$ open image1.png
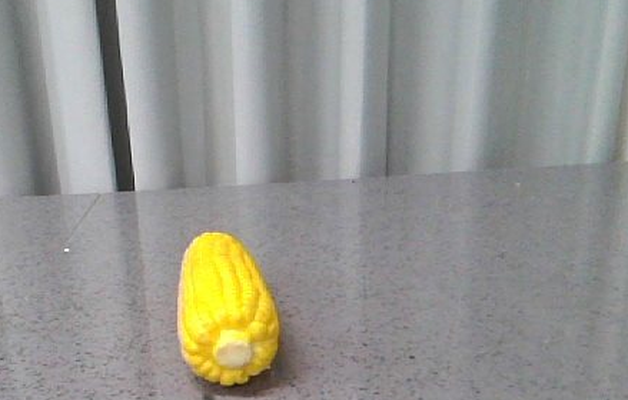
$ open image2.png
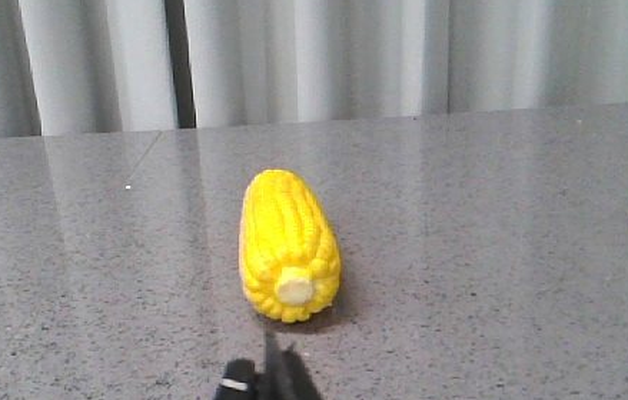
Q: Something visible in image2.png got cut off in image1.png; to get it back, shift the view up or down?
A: Down.
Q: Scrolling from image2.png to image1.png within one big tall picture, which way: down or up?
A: Up.
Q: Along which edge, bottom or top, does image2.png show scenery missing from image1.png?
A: Bottom.
